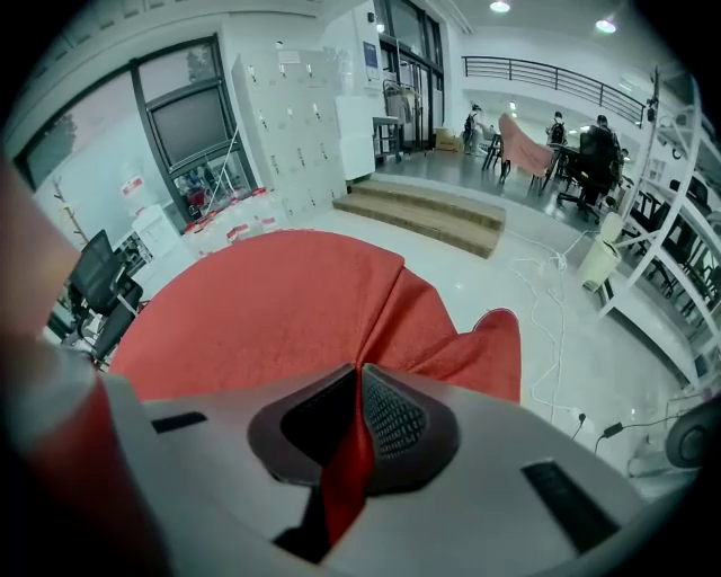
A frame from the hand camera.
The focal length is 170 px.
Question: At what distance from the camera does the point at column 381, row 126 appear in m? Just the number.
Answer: 2.17

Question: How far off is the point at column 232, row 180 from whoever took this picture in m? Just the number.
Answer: 1.64

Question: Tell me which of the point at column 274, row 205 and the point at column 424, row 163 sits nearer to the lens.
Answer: point at column 274, row 205

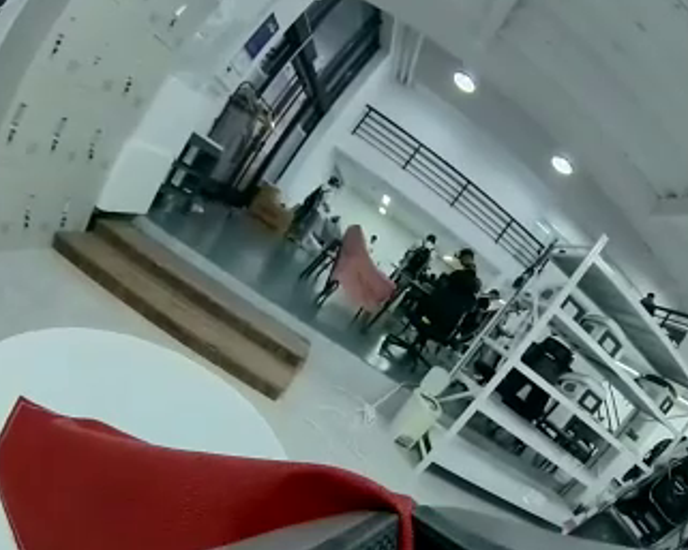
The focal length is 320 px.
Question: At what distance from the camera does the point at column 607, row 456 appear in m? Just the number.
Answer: 2.12

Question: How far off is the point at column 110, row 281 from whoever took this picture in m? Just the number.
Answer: 1.76

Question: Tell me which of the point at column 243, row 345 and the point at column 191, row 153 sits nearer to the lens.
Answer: point at column 243, row 345

